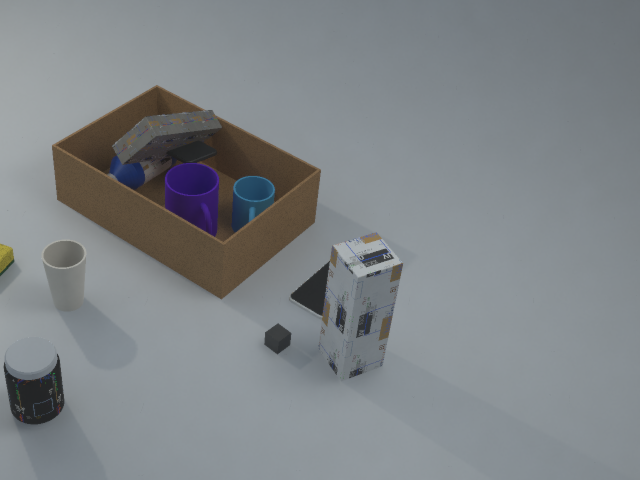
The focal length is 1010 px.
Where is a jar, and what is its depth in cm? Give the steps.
Location: (34, 380)
Opposite edges: (28, 337), (38, 423)
Span in pixels = √((38 - 28)² + (423 - 337)²) = 87 px
Actual span ≈ 12.5 cm
Depth = focal length × actual span / span in pixels = 1010 × 12.5 / 87 = 145.1 cm
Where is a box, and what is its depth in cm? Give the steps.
Location: (359, 305)
Opposite edges: (324, 301), (393, 311)
Span in pixels = √((393 - 324)² + (311 - 301)²) = 70 px
Actual span ≈ 10.5 cm
Depth = focal length × actual span / span in pixels = 1010 × 10.5 / 70 = 151.5 cm
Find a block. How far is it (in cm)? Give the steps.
Location: (277, 338)
Opposite edges: (267, 331), (287, 346)
Span in pixels = √((287 - 267)² + (346 - 331)²) = 25 px
Actual span ≈ 3.9 cm
Depth = focal length × actual span / span in pixels = 1010 × 3.9 / 25 = 157.6 cm
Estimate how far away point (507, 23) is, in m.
2.44
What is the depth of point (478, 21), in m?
2.43
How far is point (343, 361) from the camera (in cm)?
150.7
